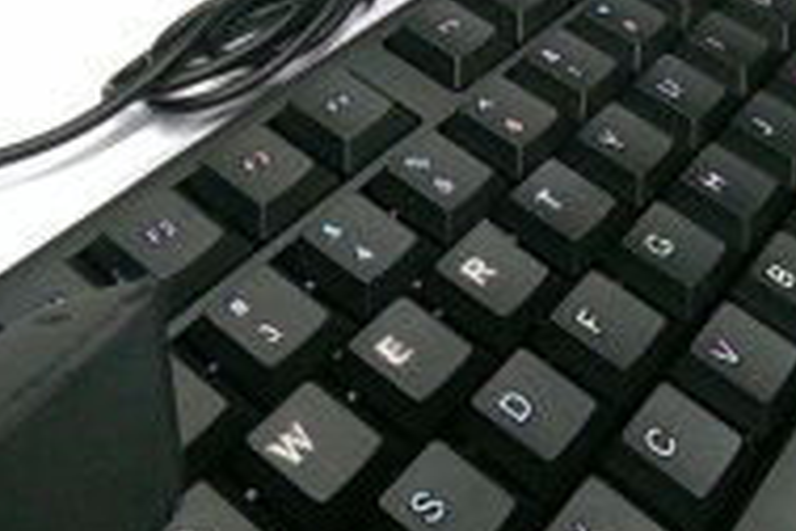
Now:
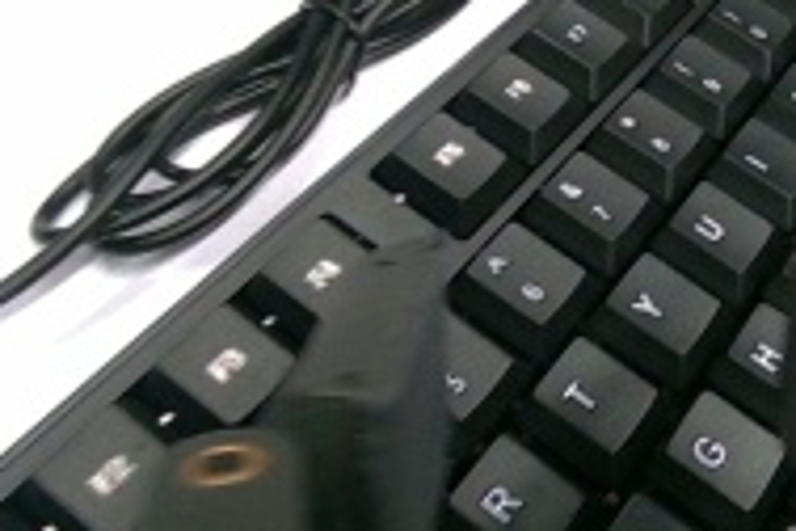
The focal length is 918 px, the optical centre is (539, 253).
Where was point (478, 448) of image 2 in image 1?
[461, 230]
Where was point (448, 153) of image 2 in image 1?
[449, 25]
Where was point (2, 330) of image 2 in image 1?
[75, 168]
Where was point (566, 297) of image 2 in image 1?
[542, 130]
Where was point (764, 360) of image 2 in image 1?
[711, 183]
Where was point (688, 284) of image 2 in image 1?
[648, 126]
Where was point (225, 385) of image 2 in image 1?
[255, 175]
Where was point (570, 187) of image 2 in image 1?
[550, 53]
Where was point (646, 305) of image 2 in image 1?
[611, 139]
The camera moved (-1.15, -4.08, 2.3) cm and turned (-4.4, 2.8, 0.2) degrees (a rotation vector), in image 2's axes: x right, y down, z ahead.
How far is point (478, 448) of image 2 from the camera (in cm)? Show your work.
In image 1: (461, 230)
Lens distortion: small
Corrected for the turn = (461, 230) rotated by (4.4, -2.8, -0.2) degrees = (415, 159)
Parallax in y = 159 - 448 = -289 px
Pixels from centre = 159 - 253 = -94 px
Depth = (focal length · move down - pixels from centre · move ahead) / parallax = (918 · (-4.08) - (-94) · 2.3) / (-289) = (-3745.44 - (-216.2)) / (-289) = -3529.24 / (-289) = 12.2 cm
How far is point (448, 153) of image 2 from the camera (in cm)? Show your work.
In image 1: (449, 25)
Lens distortion: small
Corrected for the turn = (449, 25) rotated by (4.4, -2.8, -0.2) degrees = (400, -53)
Parallax in y = -53 - 153 = -206 px
Pixels from centre = -53 - 253 = -306 px
Depth = (focal length · move down - pixels from centre · move ahead) / parallax = (918 · (-4.08) - (-306) · 2.3) / (-206) = (-3745.44 - (-703.8)) / (-206) = -3041.64 / (-206) = 14.8 cm
